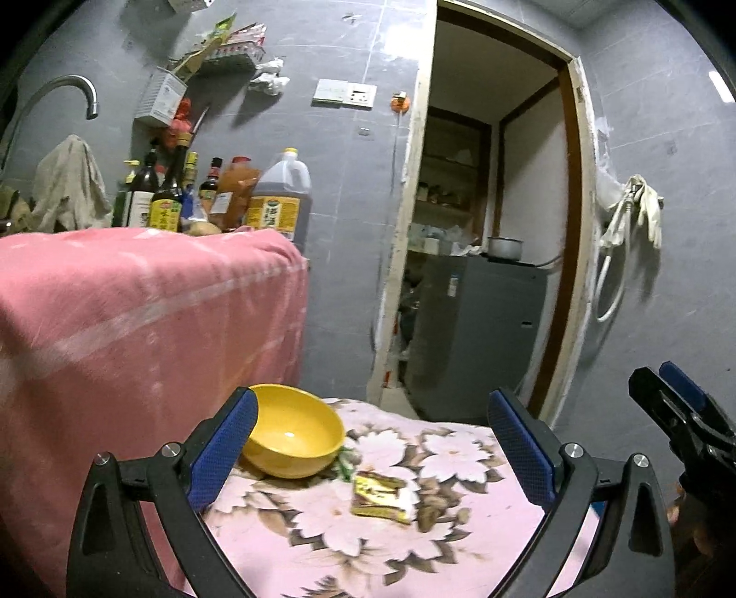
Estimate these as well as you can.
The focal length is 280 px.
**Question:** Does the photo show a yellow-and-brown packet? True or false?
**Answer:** true

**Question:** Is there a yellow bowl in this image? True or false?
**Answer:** true

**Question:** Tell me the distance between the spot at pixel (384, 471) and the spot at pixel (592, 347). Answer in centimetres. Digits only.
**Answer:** 97.6

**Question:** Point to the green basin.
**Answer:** not in the image

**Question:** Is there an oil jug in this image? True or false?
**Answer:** true

